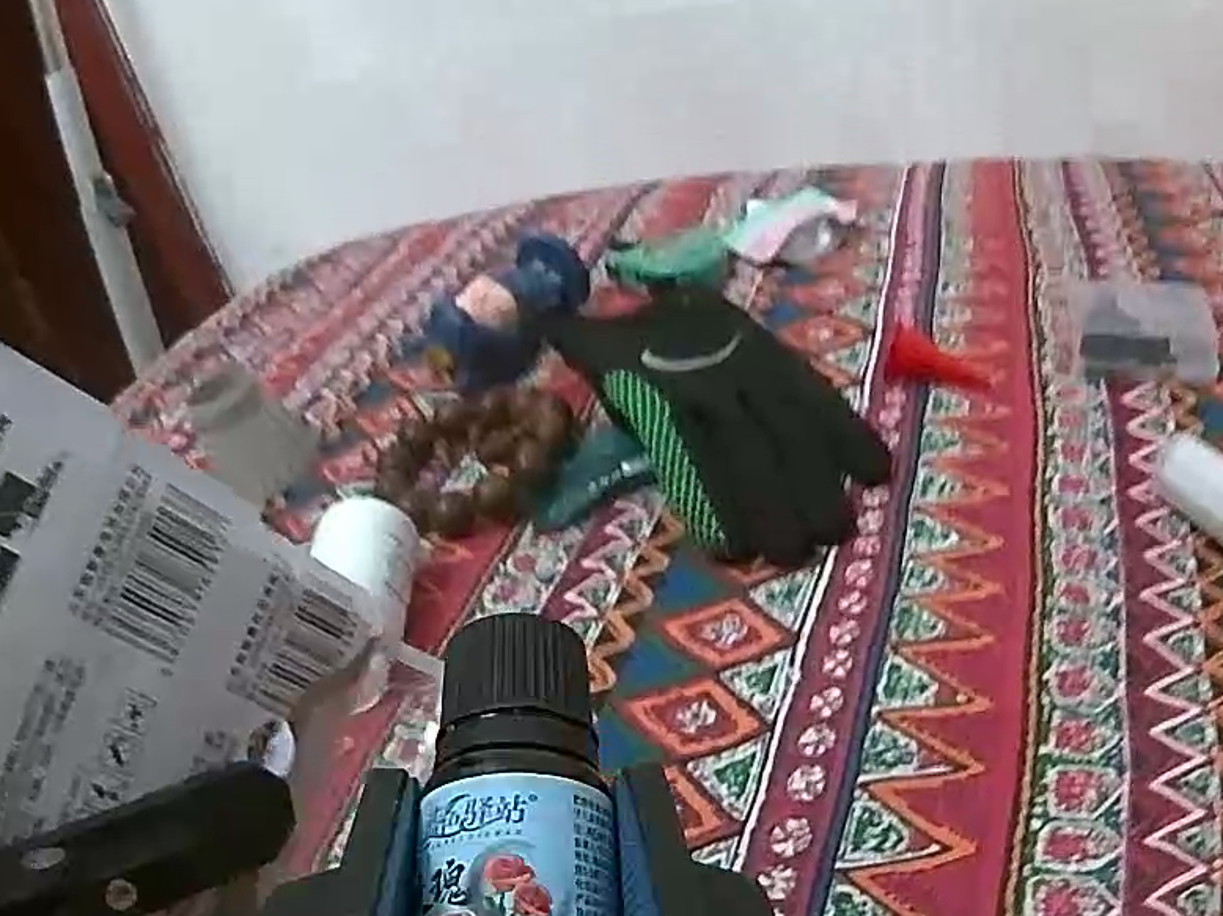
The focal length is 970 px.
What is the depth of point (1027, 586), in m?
0.31
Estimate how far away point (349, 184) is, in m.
0.90
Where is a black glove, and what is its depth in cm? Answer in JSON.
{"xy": [741, 421], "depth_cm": 39.0}
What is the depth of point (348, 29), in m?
0.78
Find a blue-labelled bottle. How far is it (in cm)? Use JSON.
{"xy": [514, 853], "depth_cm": 10.1}
